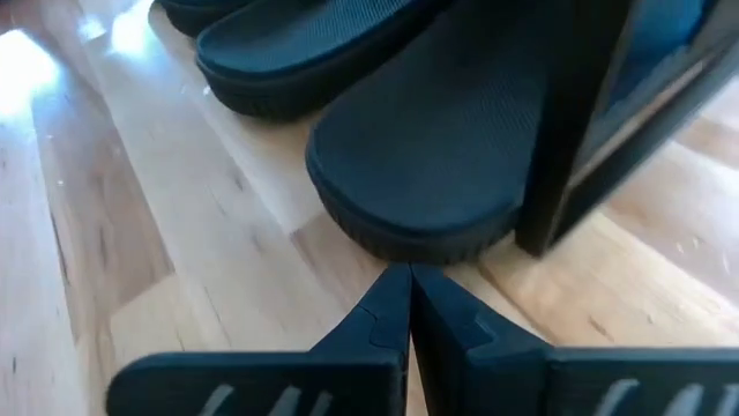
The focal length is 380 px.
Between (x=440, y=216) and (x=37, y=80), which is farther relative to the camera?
(x=37, y=80)

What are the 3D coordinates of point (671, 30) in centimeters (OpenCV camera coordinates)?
(9.7, -5.9, 12.3)

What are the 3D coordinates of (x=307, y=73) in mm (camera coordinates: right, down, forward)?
(-31, -60, 166)

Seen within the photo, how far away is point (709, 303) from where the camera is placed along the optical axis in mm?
110

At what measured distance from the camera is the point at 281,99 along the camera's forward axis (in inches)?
6.73

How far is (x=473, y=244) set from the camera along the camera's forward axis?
11.4 centimetres

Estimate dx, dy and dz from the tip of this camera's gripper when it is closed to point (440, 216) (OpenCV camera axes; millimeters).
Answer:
(8, -16, 2)

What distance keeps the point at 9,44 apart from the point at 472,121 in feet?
1.296

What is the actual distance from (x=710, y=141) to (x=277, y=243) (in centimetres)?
16.8

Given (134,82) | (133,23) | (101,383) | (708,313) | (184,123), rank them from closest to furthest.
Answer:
1. (708,313)
2. (101,383)
3. (184,123)
4. (134,82)
5. (133,23)

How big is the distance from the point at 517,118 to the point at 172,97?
0.645 feet

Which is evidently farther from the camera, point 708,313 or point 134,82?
point 134,82

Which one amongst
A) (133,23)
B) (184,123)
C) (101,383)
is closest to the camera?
(101,383)

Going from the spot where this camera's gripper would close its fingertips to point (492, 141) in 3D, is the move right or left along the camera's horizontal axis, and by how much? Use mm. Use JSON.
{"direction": "right", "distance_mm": 28}

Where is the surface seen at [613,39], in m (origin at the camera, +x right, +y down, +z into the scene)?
(0.039, -0.028, 0.061)

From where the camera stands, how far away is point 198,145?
19.2 cm

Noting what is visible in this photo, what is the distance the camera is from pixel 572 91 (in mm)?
73

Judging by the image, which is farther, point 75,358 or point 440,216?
point 75,358

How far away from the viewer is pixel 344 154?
0.435 feet

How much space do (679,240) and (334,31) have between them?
0.162 m

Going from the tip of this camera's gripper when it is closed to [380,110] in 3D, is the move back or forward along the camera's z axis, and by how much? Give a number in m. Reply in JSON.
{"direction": "forward", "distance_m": 0.033}

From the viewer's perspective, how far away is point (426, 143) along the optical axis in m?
0.129

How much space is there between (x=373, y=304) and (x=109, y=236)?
154mm

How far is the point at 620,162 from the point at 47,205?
26.2cm

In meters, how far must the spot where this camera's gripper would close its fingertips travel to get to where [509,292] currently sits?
0.036

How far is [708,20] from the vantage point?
12.2 centimetres

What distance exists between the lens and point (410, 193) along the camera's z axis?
11.8cm
